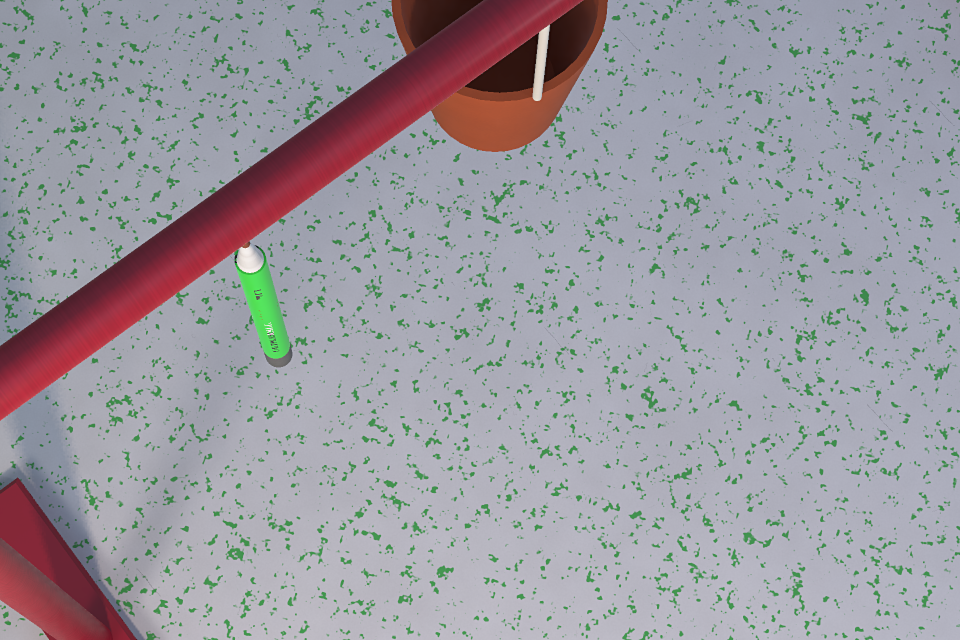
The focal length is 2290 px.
(1) is the point at (x=74, y=632) more distant from the lens than the pen at (x=263, y=304)
Return a boolean.
Solution: true
(2) Estimate the camera's range to the point at (x=392, y=277). Give it in cm.
Solution: 105.0
(3) Guess how far the point at (x=914, y=52) is from the lens. Give it in cm.
Solution: 108.1
(4) The point at (x=483, y=108) — depth? Give it in cm.
Solution: 74.8
(5) Compute the depth of the point at (x=797, y=451) in camera coordinates. Give it in cm.
Solution: 103.2
(6) The point at (x=949, y=338) is how far from the camera? Give it in cm.
Solution: 104.6
(7) distance camera the point at (x=49, y=639)
Give it in cm.
Solution: 99.6
(8) What is the distance between the point at (x=914, y=52) and the pen at (x=263, y=304), measured point to point? Give it in cm.
Solution: 47.6
